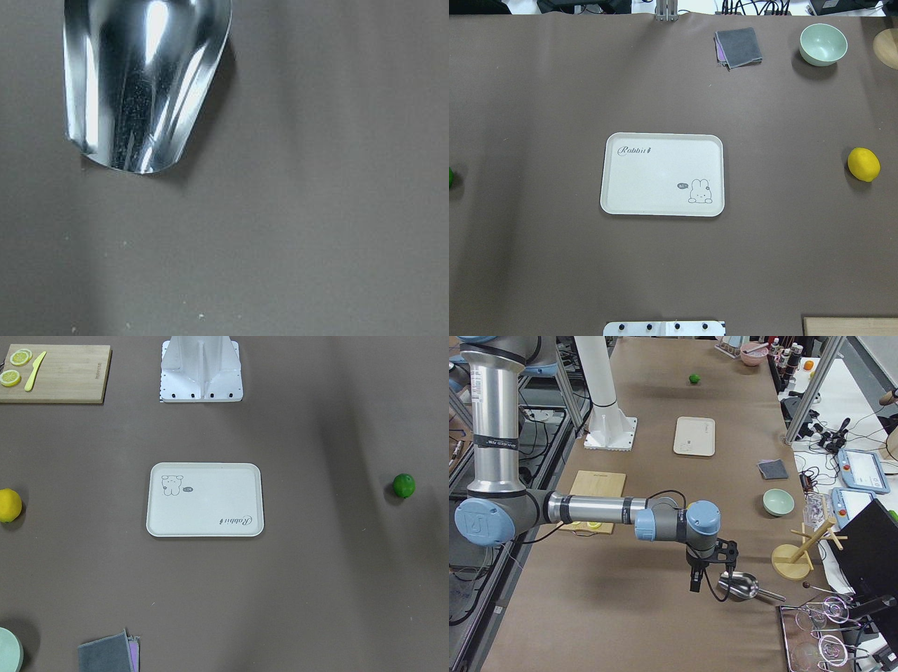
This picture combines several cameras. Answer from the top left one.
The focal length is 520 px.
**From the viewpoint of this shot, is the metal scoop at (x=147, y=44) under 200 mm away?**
no

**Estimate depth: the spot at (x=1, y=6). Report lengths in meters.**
It's roughly 0.337 m from the lens.

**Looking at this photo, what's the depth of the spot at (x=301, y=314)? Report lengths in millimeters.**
Depth: 339 mm.

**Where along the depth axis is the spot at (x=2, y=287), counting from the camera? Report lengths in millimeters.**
Roughly 329 mm.

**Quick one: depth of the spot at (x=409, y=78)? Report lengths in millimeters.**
Its depth is about 350 mm.

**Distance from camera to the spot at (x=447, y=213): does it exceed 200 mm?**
yes

